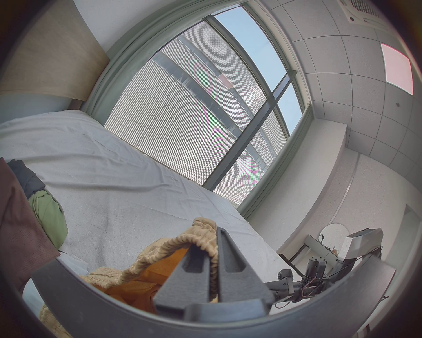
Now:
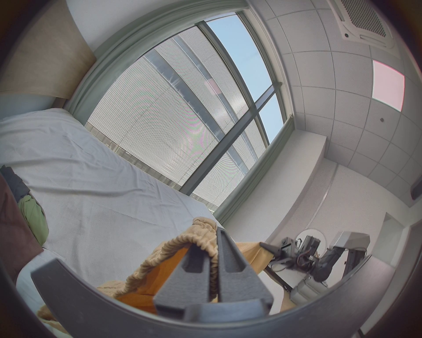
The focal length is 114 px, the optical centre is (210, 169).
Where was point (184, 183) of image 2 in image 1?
[204, 181]
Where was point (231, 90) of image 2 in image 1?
[245, 82]
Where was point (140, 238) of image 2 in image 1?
[173, 234]
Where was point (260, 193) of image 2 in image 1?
[283, 187]
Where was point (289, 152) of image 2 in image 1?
[309, 143]
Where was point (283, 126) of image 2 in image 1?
[302, 116]
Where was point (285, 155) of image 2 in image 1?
[306, 146]
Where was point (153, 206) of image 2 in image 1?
[181, 202]
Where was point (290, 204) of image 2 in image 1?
[314, 197]
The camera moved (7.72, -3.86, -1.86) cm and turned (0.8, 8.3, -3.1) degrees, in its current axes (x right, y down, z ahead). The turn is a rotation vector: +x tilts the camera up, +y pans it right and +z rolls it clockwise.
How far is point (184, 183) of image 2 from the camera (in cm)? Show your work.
Same point in image 1: (204, 181)
Lens distortion: small
Without the rotation = (204, 181) rotated by (-0.8, -8.3, 3.1) degrees = (186, 182)
Shift in x = 186 − 184 = 2 px, too small to triangulate
Estimated depth ≈ 153.2 cm
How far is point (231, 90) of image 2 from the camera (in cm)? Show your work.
Same point in image 1: (245, 82)
Lens distortion: too large to triangulate
Estimated depth ≈ 136.7 cm
